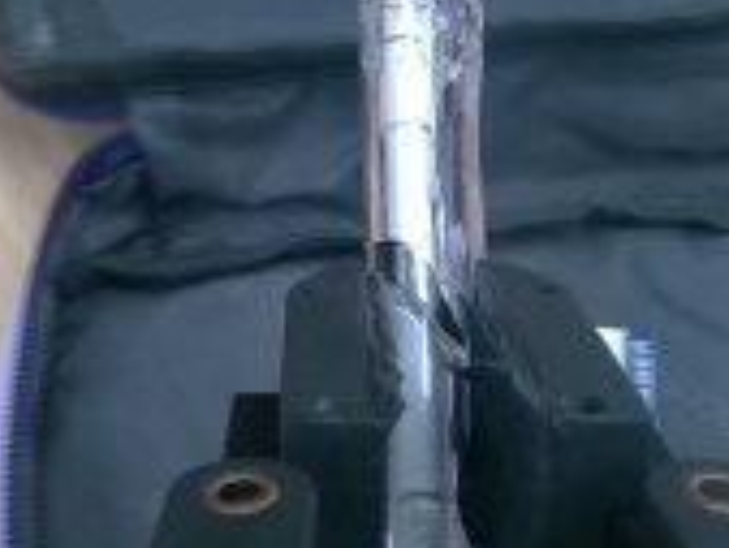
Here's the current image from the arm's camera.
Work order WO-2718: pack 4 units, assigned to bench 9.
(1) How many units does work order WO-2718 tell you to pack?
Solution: The work order says to pack 4 units.
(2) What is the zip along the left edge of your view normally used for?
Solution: A zip is normally used to fasten and unfasten an opening.
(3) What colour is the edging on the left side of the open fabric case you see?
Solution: The edging is purplish blue.
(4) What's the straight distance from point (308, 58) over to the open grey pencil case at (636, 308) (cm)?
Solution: The distance of point (308, 58) from the open grey pencil case at (636, 308) is about 8.9 centimeters.
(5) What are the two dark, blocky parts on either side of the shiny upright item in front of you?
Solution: They are the jaws of your gripper.
